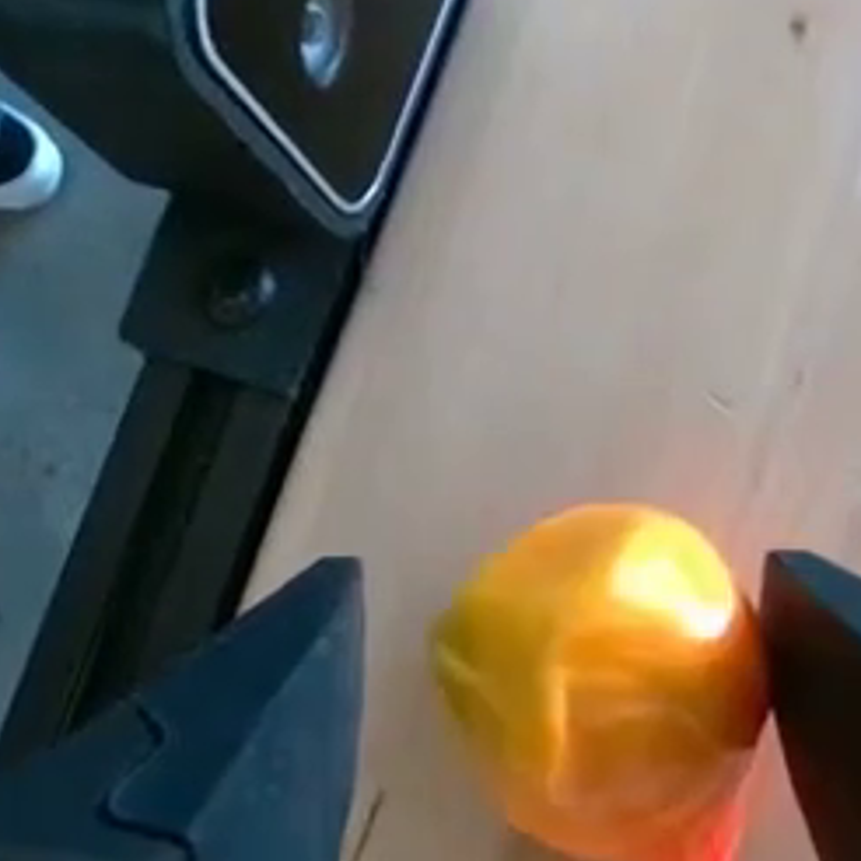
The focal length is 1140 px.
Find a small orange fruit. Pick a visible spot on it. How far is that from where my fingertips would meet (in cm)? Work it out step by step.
Where the fingertips would meet: at (583, 591), depth ≈ 10.9 cm
Small orange fruit: at (600, 687), depth ≈ 9.4 cm
Forward = object depth − fingertip depth = 9.4 − 10.9 = -1.5 cm
Right of the fingertips ≈ 0.0 cm
Down from the fingertips ≈ 0.5 cm
Distance = √(forward² + right² + down²) = √((-1.5)² + 0.0² + 0.5²) = 1.6 cm
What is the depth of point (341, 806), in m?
0.093
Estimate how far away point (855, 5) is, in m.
0.130
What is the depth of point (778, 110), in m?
0.129
